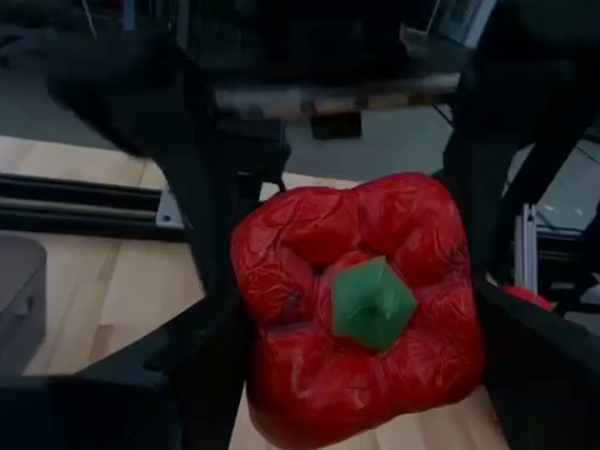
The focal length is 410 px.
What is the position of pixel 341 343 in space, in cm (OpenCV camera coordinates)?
(1.0, 2.7, 9.1)

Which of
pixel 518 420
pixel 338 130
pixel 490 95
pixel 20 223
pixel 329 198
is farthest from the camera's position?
pixel 20 223

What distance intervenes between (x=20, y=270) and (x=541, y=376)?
1.134 ft

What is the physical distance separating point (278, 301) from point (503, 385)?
0.172 ft

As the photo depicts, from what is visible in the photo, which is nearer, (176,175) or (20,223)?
(176,175)

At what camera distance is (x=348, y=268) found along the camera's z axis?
0.316 ft

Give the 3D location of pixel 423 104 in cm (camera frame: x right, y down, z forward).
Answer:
(4.6, -4.5, 14.7)

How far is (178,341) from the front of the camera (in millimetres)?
71

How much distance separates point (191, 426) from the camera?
6.6 cm

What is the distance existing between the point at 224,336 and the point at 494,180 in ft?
0.315

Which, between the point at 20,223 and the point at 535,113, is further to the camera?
the point at 20,223

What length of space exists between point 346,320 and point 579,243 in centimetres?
71.7

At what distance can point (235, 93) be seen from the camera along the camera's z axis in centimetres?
15.3

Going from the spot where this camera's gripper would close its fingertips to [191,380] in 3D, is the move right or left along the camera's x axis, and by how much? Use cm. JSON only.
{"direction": "left", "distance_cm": 3.6}

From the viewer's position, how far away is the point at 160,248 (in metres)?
0.453

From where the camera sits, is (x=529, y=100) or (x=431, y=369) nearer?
(x=431, y=369)

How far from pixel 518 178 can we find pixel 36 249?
1.682ft

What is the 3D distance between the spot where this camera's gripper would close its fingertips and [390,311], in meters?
0.021

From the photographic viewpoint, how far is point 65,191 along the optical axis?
18.54 inches

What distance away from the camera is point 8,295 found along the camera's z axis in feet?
0.991

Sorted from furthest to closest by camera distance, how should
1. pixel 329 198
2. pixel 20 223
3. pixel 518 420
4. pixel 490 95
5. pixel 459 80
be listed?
pixel 20 223 → pixel 459 80 → pixel 490 95 → pixel 329 198 → pixel 518 420

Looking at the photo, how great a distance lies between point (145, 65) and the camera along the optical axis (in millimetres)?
133

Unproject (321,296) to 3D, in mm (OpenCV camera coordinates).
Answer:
(5, 17, 95)

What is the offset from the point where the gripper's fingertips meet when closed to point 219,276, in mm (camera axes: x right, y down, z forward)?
(-44, -3, 26)

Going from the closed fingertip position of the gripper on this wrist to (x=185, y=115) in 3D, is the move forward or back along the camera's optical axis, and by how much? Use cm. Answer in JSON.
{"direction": "forward", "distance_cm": 2.5}

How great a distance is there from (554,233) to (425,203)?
0.678 metres

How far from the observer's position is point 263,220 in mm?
100
